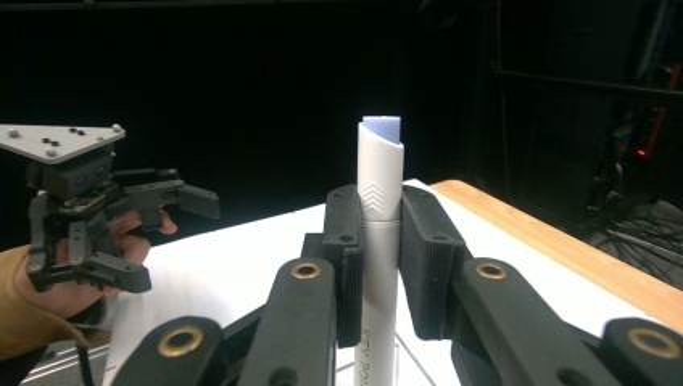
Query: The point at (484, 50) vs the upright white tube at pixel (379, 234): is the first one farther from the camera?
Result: yes
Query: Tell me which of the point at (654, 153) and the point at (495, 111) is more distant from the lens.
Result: point at (654, 153)
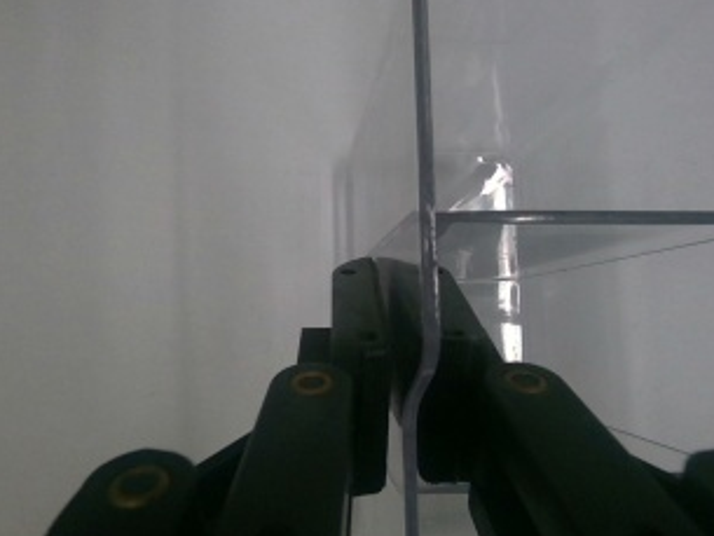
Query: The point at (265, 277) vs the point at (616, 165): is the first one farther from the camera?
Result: no
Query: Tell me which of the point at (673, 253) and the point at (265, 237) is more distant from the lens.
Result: point at (673, 253)
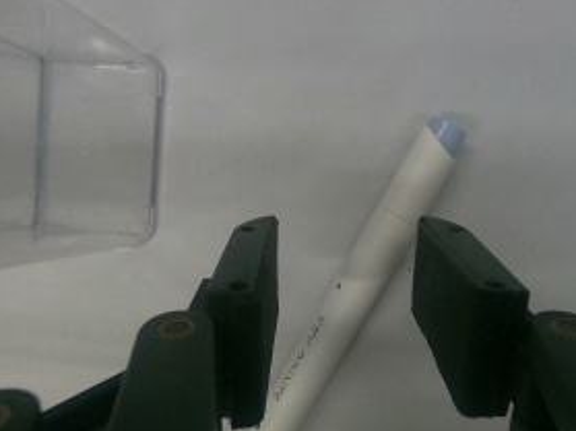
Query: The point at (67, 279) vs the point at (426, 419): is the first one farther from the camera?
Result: yes
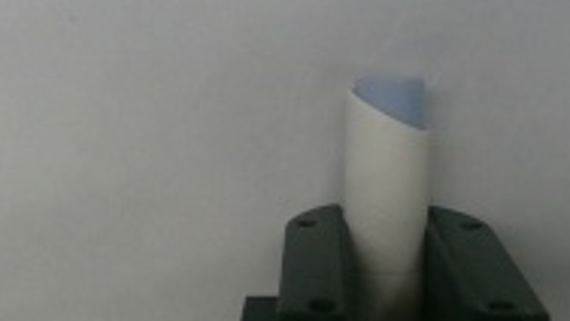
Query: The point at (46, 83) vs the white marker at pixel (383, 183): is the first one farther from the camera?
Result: yes
